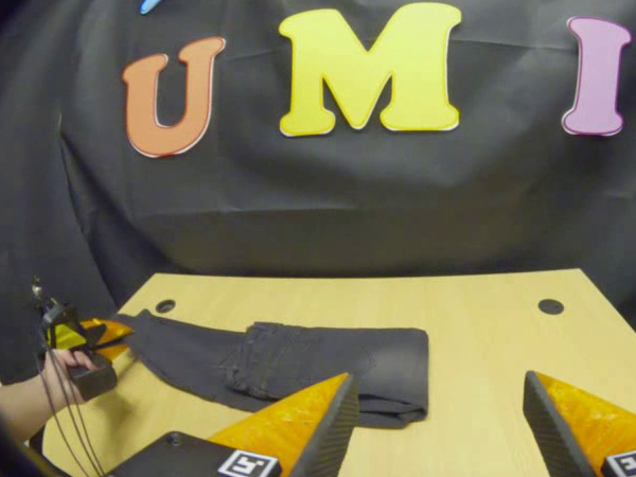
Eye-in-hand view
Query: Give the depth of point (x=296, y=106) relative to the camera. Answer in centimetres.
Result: Approximately 67.8 cm.
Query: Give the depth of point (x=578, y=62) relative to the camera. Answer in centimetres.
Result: Approximately 47.2 cm.
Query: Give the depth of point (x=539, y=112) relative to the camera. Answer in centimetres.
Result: Approximately 55.0 cm.
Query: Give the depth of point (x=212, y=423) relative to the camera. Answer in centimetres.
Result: Approximately 45.0 cm.
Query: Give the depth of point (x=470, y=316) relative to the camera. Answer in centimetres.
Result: Approximately 61.2 cm.
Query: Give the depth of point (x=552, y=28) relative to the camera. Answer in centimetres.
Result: Approximately 45.9 cm.
